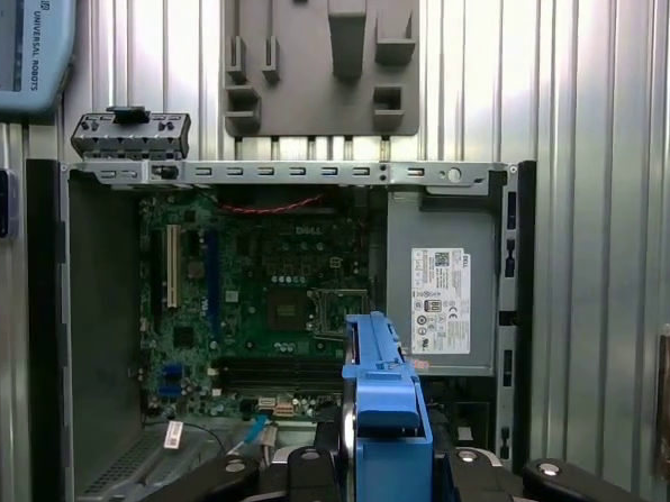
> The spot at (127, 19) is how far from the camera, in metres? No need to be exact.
0.49 m
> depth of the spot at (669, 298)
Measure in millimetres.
467 mm
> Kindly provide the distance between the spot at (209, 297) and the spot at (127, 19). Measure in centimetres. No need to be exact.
32 cm
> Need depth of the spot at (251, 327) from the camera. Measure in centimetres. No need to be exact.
47 cm
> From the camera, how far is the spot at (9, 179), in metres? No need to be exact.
0.48 m
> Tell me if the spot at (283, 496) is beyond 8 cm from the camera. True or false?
true
